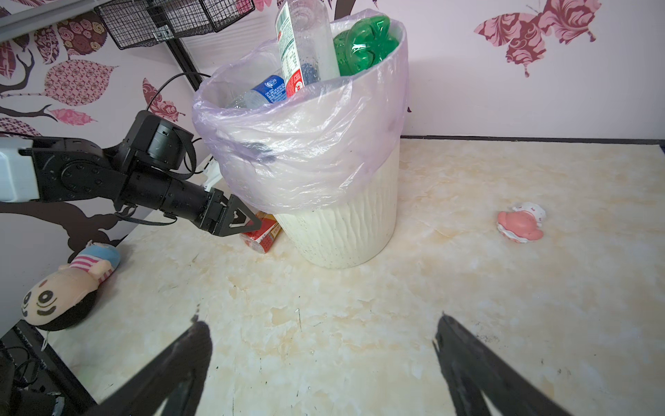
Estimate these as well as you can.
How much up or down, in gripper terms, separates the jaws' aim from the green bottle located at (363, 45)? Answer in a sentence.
Moving 0.117 m up aligns it.
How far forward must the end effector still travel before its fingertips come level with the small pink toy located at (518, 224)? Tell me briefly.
0.252 m forward.
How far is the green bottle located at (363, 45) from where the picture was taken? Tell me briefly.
0.270 m or so.
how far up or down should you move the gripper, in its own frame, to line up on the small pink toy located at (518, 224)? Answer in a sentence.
It's 0.107 m down in the gripper's frame.
